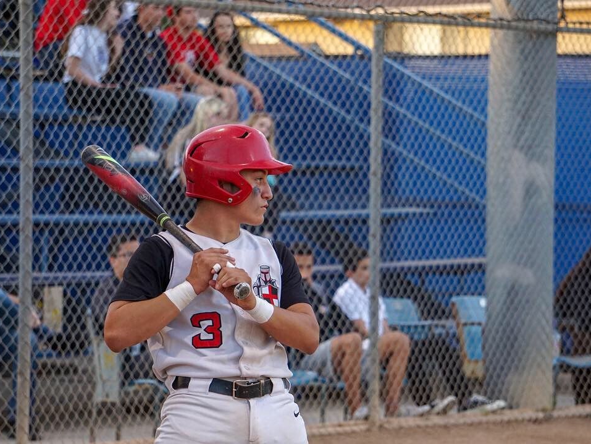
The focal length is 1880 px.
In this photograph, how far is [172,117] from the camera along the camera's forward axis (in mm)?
14730

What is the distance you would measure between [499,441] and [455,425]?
36.2 inches

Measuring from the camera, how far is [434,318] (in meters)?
16.2

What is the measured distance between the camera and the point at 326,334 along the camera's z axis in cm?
1356

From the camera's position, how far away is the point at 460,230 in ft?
60.8

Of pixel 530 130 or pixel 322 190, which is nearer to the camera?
pixel 530 130

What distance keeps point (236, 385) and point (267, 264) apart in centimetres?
45

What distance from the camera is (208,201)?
5.53m

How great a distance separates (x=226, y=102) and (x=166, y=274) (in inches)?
363

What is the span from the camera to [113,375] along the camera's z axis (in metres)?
11.9

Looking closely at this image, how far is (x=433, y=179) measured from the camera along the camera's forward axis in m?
18.6

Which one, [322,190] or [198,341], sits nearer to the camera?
[198,341]

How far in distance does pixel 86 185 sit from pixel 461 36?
707 inches

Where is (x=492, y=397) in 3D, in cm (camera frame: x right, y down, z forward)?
(143, 127, 1369)

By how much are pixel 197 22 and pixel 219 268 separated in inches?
417

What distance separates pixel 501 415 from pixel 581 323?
6.74 feet

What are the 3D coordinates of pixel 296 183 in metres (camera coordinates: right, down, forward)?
(0.01, -0.39, 18.83)

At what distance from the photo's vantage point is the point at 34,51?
49.1 feet

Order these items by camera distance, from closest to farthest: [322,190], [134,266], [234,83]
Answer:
[134,266]
[234,83]
[322,190]

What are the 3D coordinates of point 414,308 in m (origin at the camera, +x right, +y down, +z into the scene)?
(0.96, 0.71, 15.30)

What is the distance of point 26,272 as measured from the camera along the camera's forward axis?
10.4m

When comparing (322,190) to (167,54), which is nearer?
(167,54)

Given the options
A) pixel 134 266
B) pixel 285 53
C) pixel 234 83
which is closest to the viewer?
pixel 134 266
